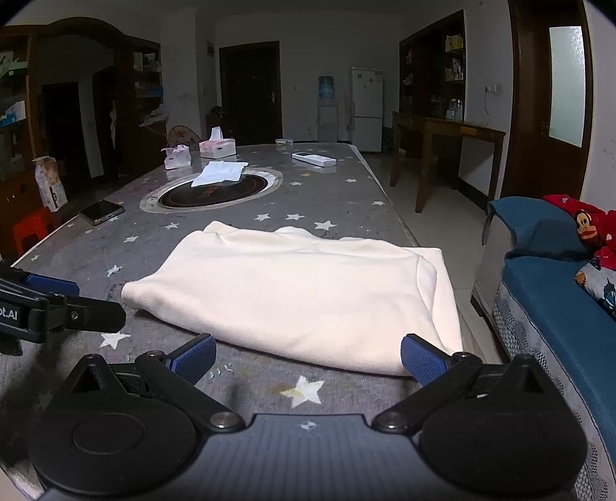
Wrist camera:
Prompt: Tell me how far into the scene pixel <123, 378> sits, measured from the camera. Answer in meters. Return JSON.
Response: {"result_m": 0.075}

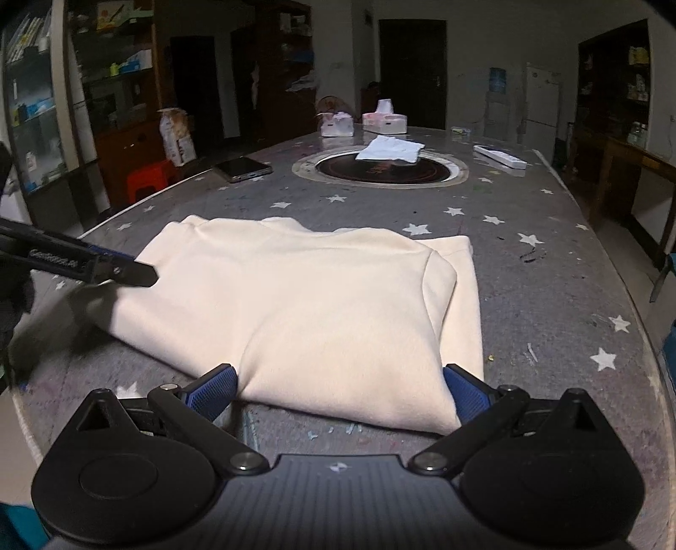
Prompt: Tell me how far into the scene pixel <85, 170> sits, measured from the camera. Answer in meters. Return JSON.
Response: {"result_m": 1.242}

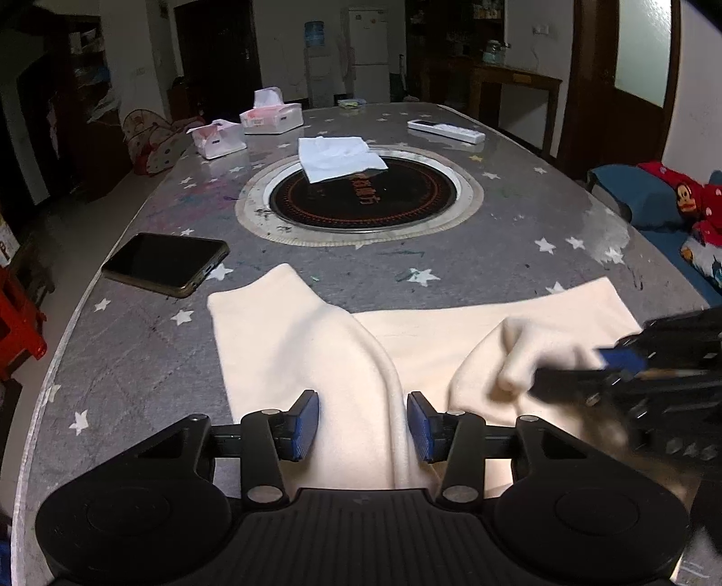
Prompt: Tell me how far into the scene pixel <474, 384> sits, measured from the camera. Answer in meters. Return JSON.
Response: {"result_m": 0.175}

